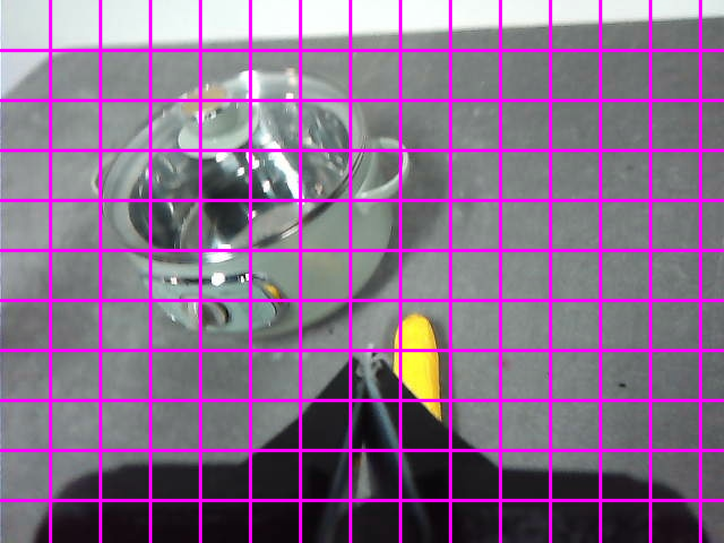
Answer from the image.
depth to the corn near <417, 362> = 0.41 m
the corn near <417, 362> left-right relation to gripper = right
